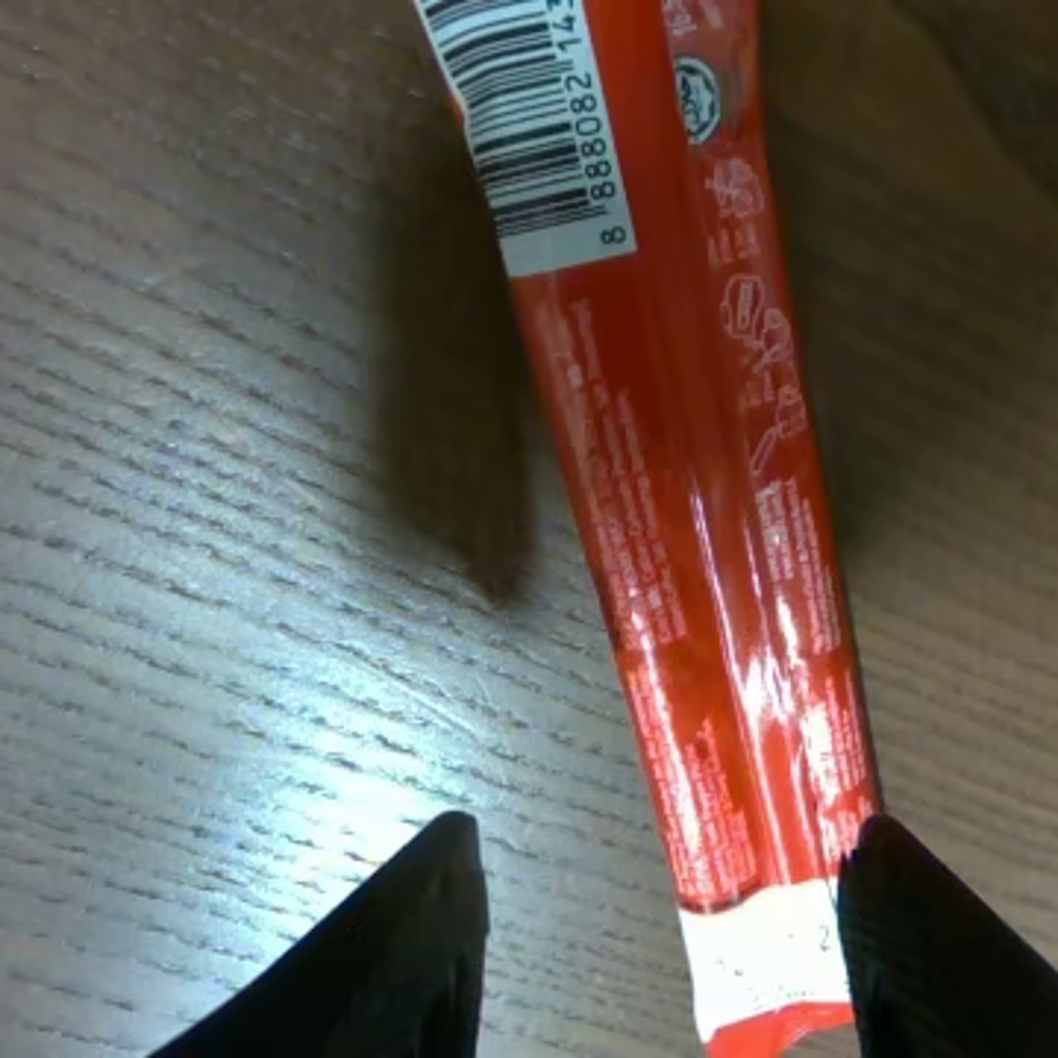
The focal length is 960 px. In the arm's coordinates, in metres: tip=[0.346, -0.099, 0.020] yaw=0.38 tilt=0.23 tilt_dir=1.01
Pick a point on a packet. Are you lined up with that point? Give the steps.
Packet: at (606, 86)
Going straight down, the gripper lands at: (607, 719)
Offset right in the image ≈ -0.002 m
Offset up in the image ≈ 0.073 m
Image right, in the arm's axes = (cos(yaw), sin(yaw)) = (cos(0.38), sin(0.38)) = (0.929, 0.371)
Image up, in the arm's axes = (-sin(yaw), cos(yaw)) = (-0.371, 0.929)
Move = offset right · image right + offset up · image up = -0.002 · (0.929, 0.371) + 0.073 · (-0.371, 0.929) = (-0.029, 0.067) m
Goal = tip + move = (0.346, -0.099) + (-0.029, 0.067) = (0.317, -0.032) m
Distance to move = √((-0.029)² + 0.067²) = 0.073 m
Lined up (within 0.02 m)? 0.073 ≥ 0.02, so no
